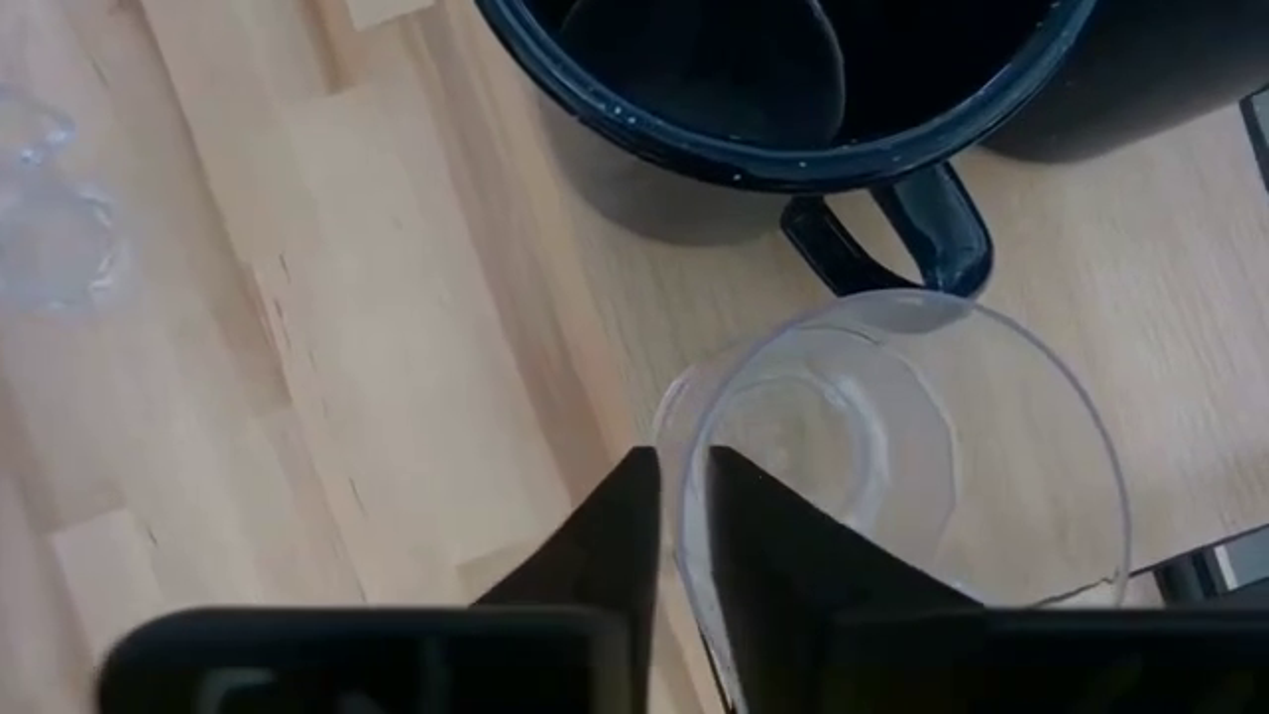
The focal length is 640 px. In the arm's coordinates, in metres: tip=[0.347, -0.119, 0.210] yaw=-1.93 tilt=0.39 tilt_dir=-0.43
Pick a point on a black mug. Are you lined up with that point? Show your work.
Black mug: pixel (756, 187)
Spot straight below the gripper: (662, 436)
Error right in the image ≈ 0.007 m
Error up in the image ≈ 0.043 m
Image right, in the arm's axes = (cos(yaw), sin(yaw)) = (cos(-1.93), sin(-1.93)) = (-0.352, -0.936)
Image up, in the arm's axes = (-sin(yaw), cos(yaw)) = (0.936, -0.352)
Move = error right × image right + error up × image up = 0.007 × (-0.352, -0.936) + 0.043 × (0.936, -0.352) = (0.038, -0.022) m
New position = tip + move = (0.347, -0.119) + (0.038, -0.022) = (0.385, -0.141) m
Length of the move = √(0.038² + (-0.022)²) = 0.044 m
Lined up (within 0.02 m)? 0.044 ≥ 0.02, so no
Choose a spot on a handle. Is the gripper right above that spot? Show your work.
Handle: pixel (926, 205)
Spot straight below the gripper: (662, 436)
Error right in the image ≈ 0.043 m
Error up in the image ≈ 0.046 m
Image right, in the arm's axes = (cos(yaw), sin(yaw)) = (cos(-1.93), sin(-1.93)) = (-0.352, -0.936)
Image up, in the arm's axes = (-sin(yaw), cos(yaw)) = (0.936, -0.352)
Move = error right × image right + error up × image up = 0.043 × (-0.352, -0.936) + 0.046 × (0.936, -0.352) = (0.028, -0.056) m
New position = tip + move = (0.347, -0.119) + (0.028, -0.056) = (0.375, -0.175) m
Length of the move = √(0.028² + (-0.056)²) = 0.063 m
Lined up (within 0.02 m)? 0.063 ≥ 0.02, so no
